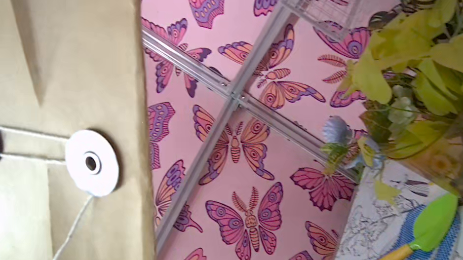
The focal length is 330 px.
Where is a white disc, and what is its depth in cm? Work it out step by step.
Location: (90, 152)
Endpoints: (76, 132), (107, 194)
Size in the image = sqrt((107 - 76)^2 + (194 - 132)^2) = 69 px
Physical size: about 2.3 cm
Depth = focal length * physical size / size in the image = 330 * 2.3 / 69 = 11.0 cm
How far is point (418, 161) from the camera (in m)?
0.449
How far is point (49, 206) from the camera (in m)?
0.132
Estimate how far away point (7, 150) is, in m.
0.138
